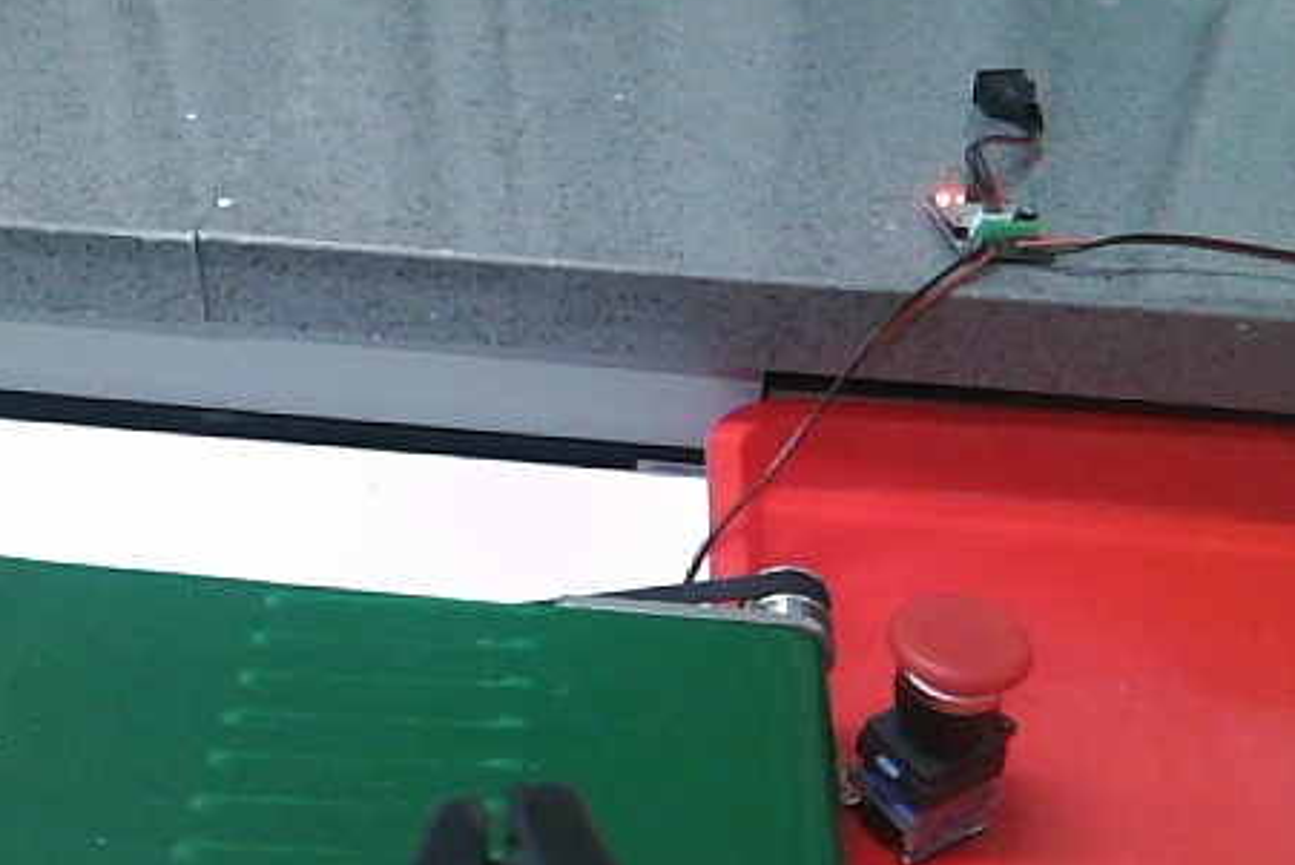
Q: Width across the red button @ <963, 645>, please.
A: 3.6 cm.
